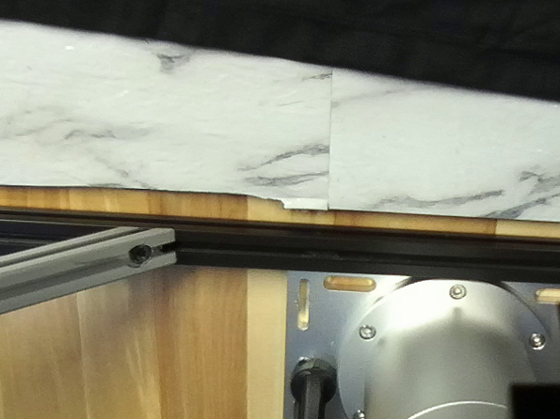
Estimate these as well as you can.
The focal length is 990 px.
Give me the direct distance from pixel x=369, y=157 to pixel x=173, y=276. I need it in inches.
Around 5.0 inches, point to point.
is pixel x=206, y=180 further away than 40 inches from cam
nope
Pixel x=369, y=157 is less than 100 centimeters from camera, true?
yep
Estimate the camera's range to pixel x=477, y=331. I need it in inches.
The camera is 18.9 inches from pixel x=477, y=331.
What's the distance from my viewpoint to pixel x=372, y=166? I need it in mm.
I'd say 521 millimeters.
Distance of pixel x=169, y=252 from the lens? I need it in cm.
Estimated at 53.1 centimeters.
